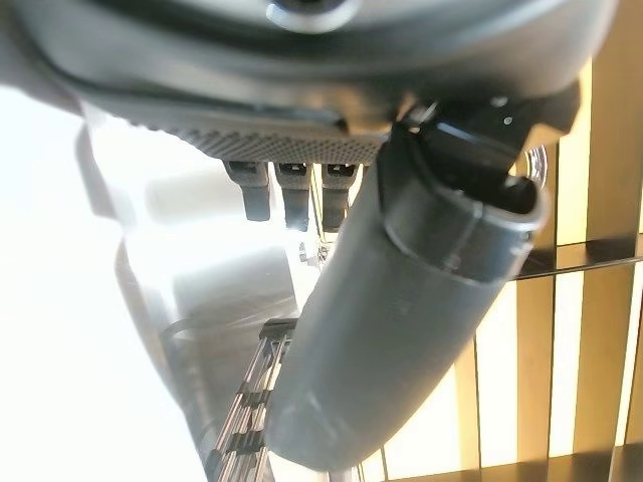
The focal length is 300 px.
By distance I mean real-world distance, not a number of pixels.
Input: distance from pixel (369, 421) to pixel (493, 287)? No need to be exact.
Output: 39mm
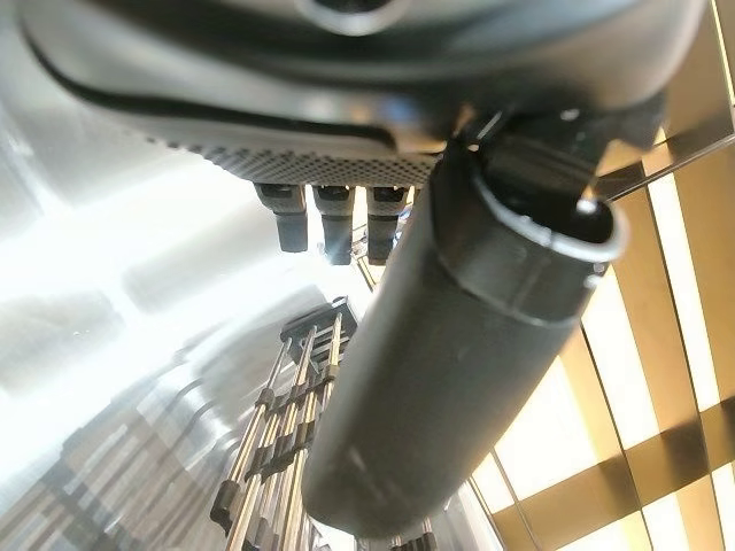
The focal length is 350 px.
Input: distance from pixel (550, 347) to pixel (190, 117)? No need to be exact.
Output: 65mm
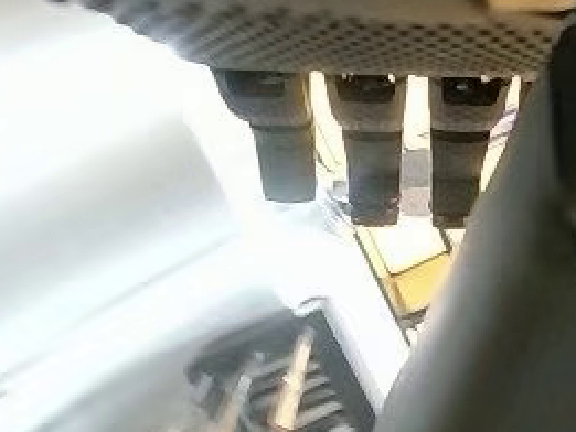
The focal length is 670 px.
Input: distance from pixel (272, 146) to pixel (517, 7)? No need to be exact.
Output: 88mm
